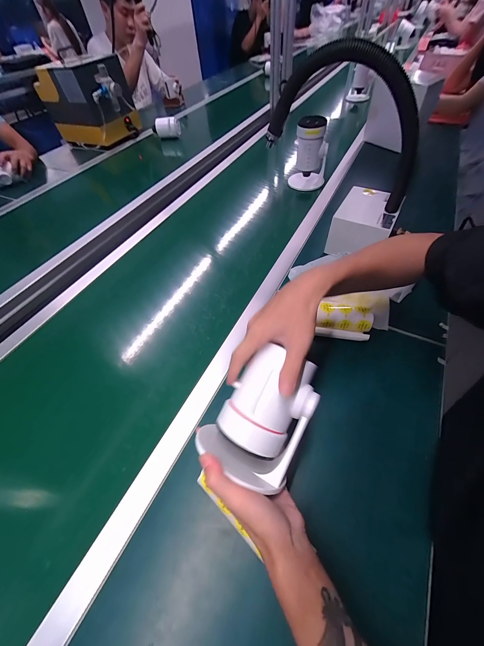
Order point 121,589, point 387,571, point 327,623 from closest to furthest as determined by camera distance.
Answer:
1. point 327,623
2. point 121,589
3. point 387,571

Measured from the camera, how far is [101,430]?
0.809m

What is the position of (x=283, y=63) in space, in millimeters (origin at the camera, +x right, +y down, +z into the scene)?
(220, -1364, 1317)

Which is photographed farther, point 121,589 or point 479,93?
point 479,93

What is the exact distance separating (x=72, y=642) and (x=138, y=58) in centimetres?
221.3

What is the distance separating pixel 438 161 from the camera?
1056 millimetres

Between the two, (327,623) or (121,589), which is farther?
(121,589)

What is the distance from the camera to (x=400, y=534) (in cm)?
36.1

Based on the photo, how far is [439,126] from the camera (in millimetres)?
1079

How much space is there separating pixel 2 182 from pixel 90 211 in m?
0.376

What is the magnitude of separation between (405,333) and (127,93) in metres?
1.502

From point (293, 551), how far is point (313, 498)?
195 millimetres

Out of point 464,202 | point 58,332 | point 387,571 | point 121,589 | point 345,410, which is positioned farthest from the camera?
point 464,202

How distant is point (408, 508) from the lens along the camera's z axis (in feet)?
1.241

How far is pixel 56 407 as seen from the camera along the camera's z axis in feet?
2.509

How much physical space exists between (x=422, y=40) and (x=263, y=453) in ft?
8.766

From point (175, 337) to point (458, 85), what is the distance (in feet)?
5.129

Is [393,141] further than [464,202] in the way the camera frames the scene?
No

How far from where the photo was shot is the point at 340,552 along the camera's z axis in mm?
356

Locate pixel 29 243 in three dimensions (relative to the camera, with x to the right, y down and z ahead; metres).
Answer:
(-1.100, -0.412, 1.295)

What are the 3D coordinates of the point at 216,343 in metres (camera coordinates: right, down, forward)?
(-0.052, 0.043, 0.520)

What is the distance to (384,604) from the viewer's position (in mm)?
311

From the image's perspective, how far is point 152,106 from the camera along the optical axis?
1766 mm
